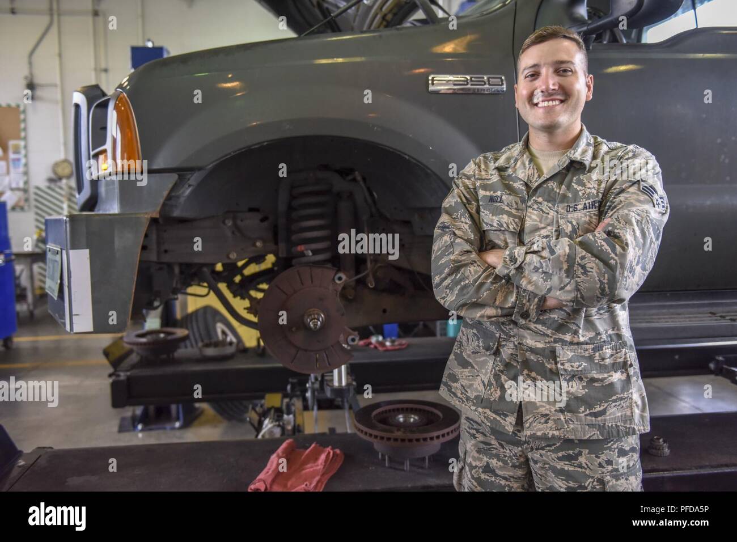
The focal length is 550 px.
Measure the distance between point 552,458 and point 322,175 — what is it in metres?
1.45

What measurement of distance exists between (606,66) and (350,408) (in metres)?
2.11

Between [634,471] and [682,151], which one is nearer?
[634,471]

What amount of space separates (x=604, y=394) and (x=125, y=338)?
2866mm

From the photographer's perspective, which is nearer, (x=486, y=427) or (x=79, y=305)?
(x=486, y=427)

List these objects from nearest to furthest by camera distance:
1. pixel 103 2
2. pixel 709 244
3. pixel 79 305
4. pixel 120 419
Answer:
pixel 79 305 < pixel 709 244 < pixel 120 419 < pixel 103 2

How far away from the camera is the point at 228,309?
8.70ft

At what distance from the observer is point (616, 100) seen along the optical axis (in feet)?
7.34

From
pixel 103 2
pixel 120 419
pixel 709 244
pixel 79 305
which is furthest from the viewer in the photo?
pixel 103 2

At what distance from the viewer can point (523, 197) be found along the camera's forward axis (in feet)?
4.98

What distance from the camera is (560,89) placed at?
1.43 m

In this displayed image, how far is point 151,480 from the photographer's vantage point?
7.11 ft

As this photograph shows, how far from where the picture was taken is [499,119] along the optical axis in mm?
2160

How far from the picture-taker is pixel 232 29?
30.3 ft

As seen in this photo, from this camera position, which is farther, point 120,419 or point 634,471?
point 120,419

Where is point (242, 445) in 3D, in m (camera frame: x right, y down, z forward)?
(-0.57, 0.79, 2.47)

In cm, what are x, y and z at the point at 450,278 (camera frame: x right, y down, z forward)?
(22, 2, 147)

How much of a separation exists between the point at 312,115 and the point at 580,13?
1.15 meters

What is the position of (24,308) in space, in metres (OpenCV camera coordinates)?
(-5.22, 0.56, 8.30)

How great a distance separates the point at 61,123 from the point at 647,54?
957 cm

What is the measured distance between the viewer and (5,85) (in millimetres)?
9039

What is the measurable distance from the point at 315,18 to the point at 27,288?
6903mm

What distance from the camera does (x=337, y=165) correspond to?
2.33 meters
